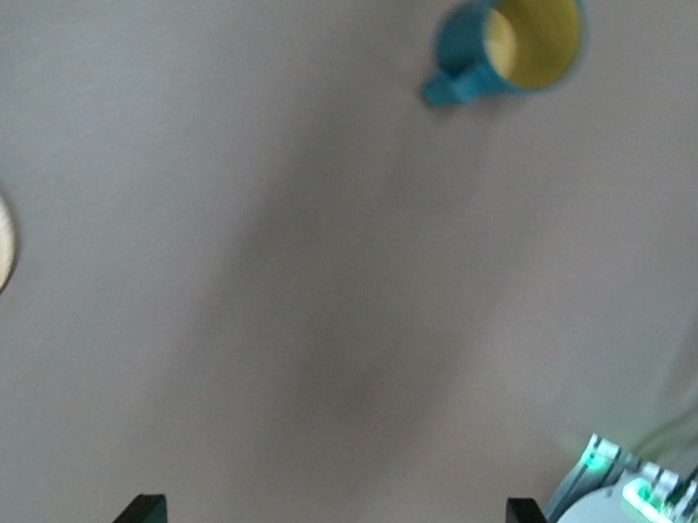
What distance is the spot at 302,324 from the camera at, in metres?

0.495 m.

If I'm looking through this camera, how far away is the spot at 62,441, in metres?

0.463 m.

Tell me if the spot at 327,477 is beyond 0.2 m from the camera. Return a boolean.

True

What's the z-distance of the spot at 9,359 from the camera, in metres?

0.440 m.

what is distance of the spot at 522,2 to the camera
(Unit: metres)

0.442 m.

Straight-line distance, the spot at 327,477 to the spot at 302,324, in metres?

0.157 m.

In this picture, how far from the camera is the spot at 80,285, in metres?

0.442 m.

